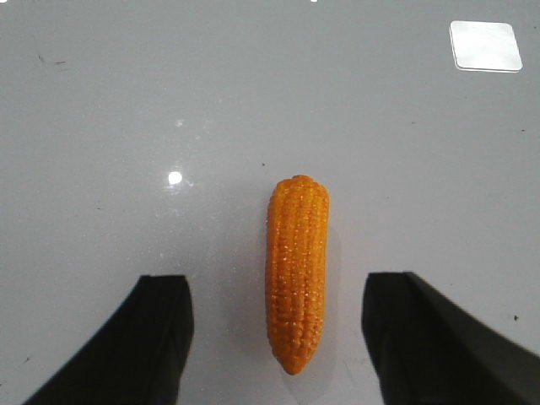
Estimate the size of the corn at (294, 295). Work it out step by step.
Actual size ≈ 13.5 cm
Edges: (291, 374), (299, 176)
Apparent size = √((299 - 291)² + (374 - 176)²) = 198 px
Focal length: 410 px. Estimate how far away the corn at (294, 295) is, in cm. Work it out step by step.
Distance from the camera = focal length · actual size / apparent size = 410 · 13.5 / 198 = 28.0 cm
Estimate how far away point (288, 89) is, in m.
0.401
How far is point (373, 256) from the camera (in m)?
0.321
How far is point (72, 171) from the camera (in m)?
0.357
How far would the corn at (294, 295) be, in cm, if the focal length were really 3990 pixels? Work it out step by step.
Distance from the camera = focal length · actual size / apparent size = 3990 · 13.5 / 198 = 272.0 cm
